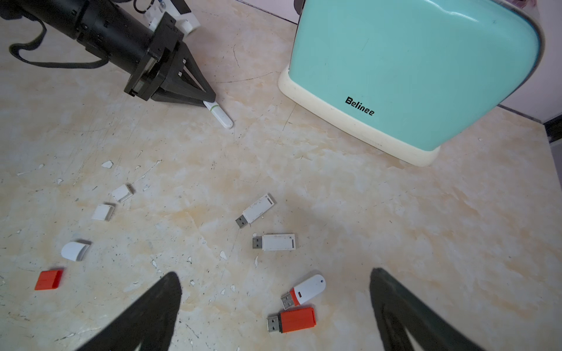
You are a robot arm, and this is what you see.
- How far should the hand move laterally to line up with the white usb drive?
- 9.1 centimeters left.
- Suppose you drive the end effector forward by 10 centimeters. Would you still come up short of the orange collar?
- No.
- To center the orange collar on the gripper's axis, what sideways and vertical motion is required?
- 2.2 centimeters right and 13.4 centimeters down.
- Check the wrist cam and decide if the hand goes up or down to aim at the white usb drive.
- Up.
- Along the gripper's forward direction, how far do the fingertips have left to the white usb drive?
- 25.2 centimeters.
